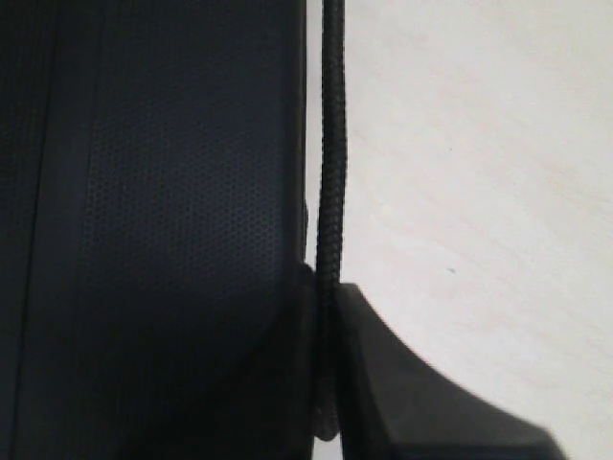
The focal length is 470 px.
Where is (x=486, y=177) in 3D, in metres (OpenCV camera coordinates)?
(0.087, -0.016, 0.227)

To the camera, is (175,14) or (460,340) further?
(460,340)

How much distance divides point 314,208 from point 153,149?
0.088 meters

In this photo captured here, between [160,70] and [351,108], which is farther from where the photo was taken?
[351,108]

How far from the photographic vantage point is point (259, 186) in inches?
5.66

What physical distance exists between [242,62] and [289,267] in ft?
0.215

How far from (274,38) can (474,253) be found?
0.135 meters

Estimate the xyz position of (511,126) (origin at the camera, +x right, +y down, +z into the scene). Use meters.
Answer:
(0.102, -0.041, 0.234)

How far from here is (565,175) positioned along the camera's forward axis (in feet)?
0.773

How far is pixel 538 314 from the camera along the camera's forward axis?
0.222 meters

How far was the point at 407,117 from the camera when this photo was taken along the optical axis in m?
0.225

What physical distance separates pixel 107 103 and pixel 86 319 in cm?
6.2

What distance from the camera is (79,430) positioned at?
0.421 ft

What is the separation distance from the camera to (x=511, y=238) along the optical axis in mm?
225

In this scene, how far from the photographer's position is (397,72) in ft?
0.745

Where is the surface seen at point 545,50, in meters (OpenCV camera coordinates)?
(0.123, -0.082, 0.245)

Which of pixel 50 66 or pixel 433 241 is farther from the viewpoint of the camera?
pixel 433 241

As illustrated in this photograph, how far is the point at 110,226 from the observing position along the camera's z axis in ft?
0.440

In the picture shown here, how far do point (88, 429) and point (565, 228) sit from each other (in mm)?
217

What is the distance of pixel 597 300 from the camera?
0.228 m

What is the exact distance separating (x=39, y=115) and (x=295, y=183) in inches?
2.98
